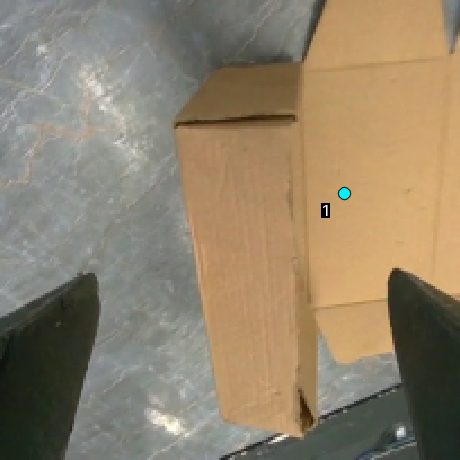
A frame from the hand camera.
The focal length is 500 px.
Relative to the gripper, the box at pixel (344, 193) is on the right.
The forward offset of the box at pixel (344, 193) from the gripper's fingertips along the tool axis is 5.5 in.
